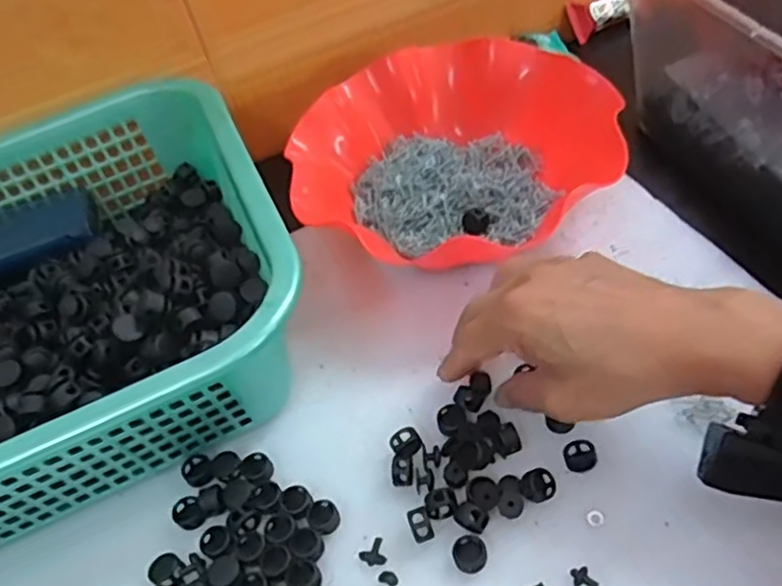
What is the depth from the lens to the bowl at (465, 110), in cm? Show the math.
Opposite edges: (290, 183), (623, 135)
Actual size across the view ≈ 24.4 cm
Size in the image = √((623 - 290)² + (183 - 135)²) = 336 px
Focal length ≈ 690 px
Depth = focal length · actual size / size in the image = 690 · 24.4 / 336 = 50.1 cm
